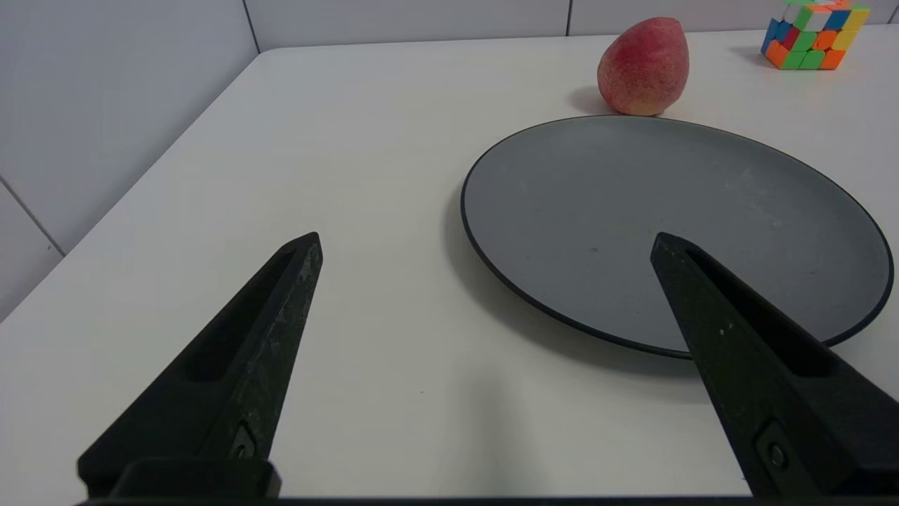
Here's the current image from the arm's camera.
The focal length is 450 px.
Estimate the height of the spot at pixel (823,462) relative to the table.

Its height is 107 millimetres.

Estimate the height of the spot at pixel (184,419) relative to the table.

It's 116 millimetres up.

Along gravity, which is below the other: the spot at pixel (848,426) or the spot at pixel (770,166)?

It's the spot at pixel (770,166).

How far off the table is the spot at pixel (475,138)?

Its height is 0 millimetres.

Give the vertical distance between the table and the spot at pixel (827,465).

Its height is 108 millimetres.

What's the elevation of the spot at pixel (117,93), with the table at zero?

Its height is 45 millimetres.

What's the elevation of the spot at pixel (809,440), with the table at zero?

It's 107 millimetres up.

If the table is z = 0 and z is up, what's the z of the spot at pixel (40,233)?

It's 0 millimetres up.

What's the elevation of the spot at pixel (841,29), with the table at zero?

It's 35 millimetres up.

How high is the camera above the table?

The camera is at 176 millimetres.

